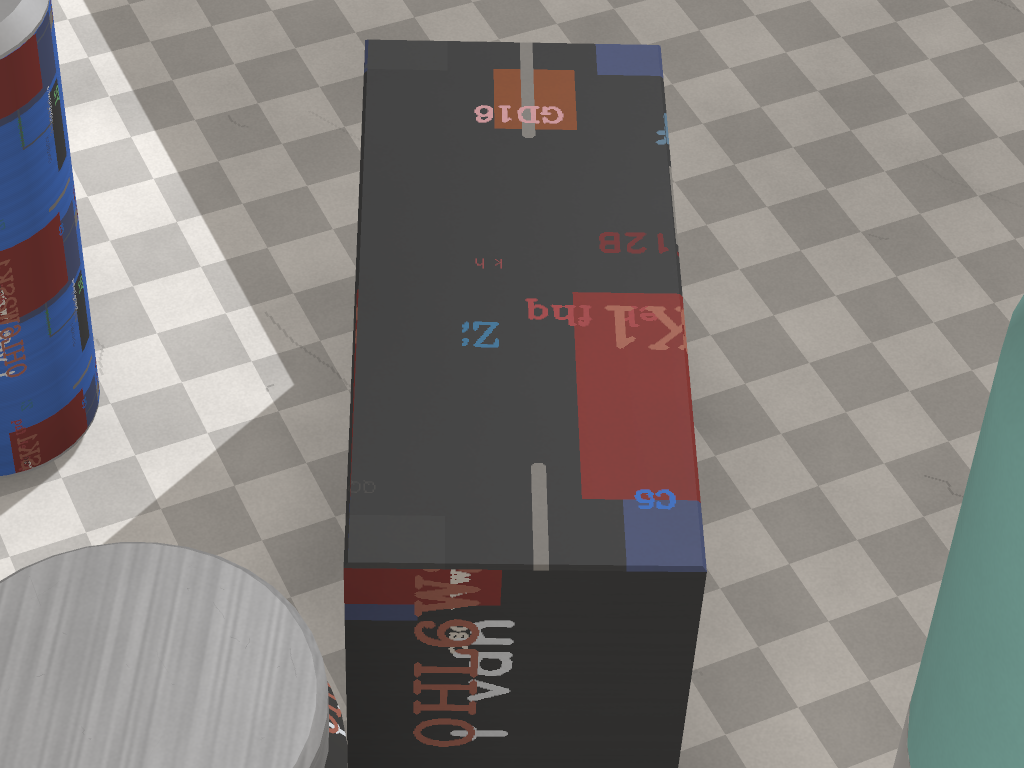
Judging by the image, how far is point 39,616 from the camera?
0.45 m

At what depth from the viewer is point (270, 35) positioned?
0.73 m

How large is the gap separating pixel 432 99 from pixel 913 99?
205 mm

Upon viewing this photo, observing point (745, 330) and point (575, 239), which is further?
point (745, 330)

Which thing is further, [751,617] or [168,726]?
[751,617]

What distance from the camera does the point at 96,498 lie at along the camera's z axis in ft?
1.98

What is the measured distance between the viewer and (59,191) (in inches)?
21.94

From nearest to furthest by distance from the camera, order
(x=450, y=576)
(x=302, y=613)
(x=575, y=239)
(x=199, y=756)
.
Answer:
(x=199, y=756), (x=450, y=576), (x=575, y=239), (x=302, y=613)

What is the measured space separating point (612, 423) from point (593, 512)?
0.94 inches

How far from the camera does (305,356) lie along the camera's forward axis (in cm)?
63.9

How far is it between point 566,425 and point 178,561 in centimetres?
8.5

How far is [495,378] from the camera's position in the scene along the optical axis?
19.89 inches

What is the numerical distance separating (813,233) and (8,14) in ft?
0.82

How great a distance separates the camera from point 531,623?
48.4 centimetres

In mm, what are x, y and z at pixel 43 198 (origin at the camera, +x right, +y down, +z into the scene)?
(-104, -41, 551)

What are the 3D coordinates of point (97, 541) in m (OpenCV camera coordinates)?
(-0.099, 0.038, 0.595)

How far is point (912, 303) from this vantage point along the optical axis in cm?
66.1
